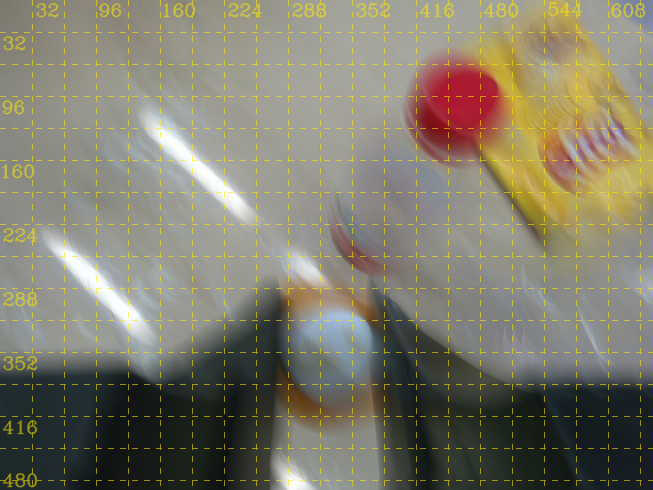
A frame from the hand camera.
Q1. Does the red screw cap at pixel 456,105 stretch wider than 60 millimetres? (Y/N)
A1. N

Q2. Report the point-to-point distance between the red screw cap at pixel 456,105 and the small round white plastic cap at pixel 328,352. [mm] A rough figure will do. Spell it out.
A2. Ninety-eight millimetres

